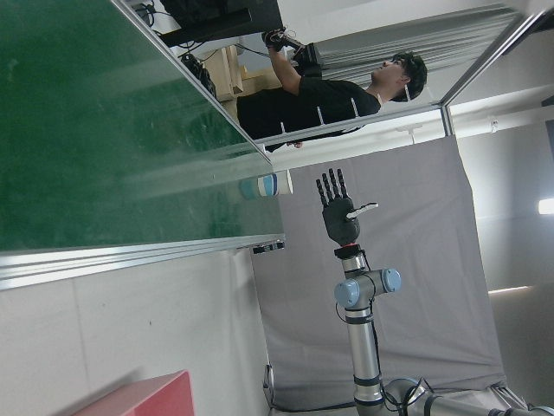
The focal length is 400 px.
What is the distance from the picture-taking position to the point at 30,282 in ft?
0.752

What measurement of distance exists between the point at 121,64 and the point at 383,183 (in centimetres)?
138.8

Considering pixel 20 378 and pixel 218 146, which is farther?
pixel 218 146

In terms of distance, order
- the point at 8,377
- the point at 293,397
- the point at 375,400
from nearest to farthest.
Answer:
the point at 8,377 < the point at 375,400 < the point at 293,397

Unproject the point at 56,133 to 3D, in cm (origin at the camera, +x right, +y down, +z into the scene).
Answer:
(-15.3, -5.1, 27.5)

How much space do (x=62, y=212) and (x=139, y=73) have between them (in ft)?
0.740

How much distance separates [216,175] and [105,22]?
33.2 centimetres

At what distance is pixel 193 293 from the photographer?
1002mm

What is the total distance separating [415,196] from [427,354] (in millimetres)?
635

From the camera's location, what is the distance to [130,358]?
0.676 metres

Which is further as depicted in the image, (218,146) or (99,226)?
(218,146)

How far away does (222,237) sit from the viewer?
2.119ft

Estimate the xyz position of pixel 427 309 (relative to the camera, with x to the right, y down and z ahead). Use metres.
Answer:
(0.600, 0.412, 1.611)

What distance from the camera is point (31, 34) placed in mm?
268

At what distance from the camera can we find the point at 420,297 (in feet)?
5.304

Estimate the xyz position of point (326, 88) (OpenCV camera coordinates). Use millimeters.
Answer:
(216, -531, 1785)

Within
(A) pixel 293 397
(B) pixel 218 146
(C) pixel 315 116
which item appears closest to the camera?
(B) pixel 218 146

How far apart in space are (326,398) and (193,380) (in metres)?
0.879

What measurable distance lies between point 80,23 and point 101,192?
144 millimetres

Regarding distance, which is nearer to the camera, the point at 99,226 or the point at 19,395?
the point at 99,226

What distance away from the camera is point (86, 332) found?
0.577m

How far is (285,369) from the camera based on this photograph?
166.6 cm

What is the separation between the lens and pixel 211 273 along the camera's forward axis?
46.16 inches
